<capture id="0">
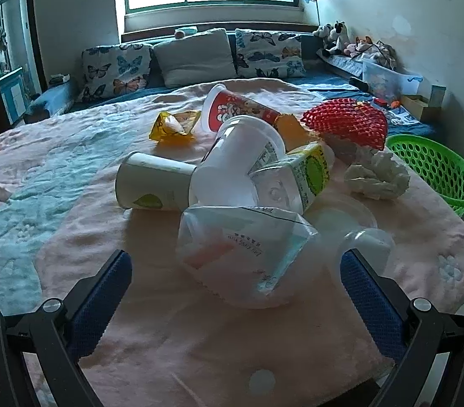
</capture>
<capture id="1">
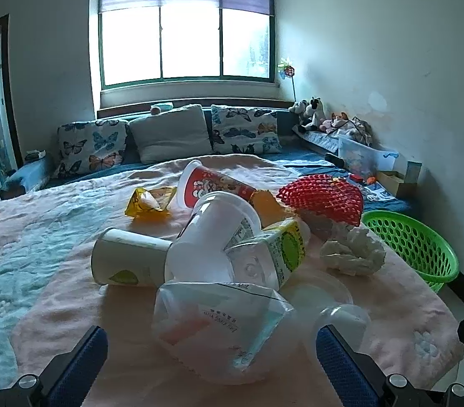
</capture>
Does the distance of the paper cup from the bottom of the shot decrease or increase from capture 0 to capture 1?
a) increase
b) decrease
b
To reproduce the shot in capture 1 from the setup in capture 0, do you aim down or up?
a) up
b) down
a
